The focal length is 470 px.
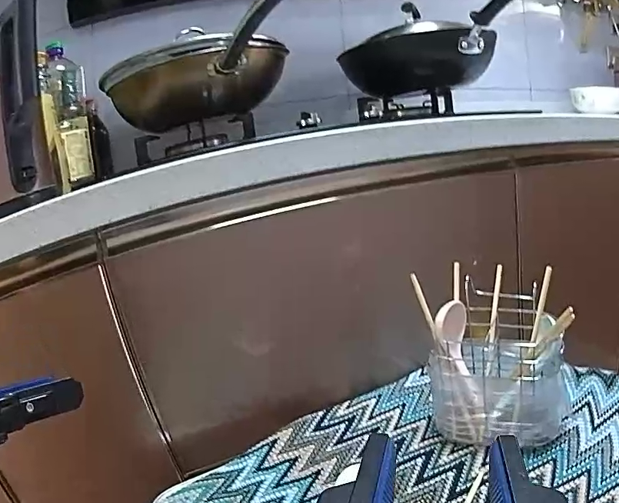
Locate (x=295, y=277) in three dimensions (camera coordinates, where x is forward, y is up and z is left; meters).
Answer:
(0.583, -0.031, 0.017)

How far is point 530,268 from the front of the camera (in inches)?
27.48

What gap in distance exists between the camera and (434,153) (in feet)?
1.97

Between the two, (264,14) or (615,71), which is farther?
(615,71)

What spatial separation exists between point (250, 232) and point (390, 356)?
26.4 cm

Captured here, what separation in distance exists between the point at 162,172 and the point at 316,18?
0.78 m

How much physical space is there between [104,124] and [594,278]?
1051mm

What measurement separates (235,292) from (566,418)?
420 mm

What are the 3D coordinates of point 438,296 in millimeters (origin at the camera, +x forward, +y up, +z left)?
(652, -63, -182)

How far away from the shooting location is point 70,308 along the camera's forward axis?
1.645 feet

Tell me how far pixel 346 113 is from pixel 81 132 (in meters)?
0.65

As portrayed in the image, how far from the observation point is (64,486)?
52.4 centimetres

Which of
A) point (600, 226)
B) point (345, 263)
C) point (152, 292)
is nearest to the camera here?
point (152, 292)

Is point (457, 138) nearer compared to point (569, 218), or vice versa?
point (457, 138)

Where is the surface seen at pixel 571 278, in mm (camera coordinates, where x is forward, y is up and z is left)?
(734, -37, -451)

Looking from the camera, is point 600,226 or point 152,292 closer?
point 152,292

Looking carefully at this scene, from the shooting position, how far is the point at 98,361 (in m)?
0.52

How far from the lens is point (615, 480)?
13.75 inches

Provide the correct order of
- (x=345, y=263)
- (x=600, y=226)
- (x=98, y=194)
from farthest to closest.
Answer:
(x=600, y=226), (x=345, y=263), (x=98, y=194)

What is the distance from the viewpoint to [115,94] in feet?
2.34

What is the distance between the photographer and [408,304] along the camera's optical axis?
0.64 metres

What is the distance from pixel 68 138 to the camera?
0.73m

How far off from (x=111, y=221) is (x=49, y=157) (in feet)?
0.63
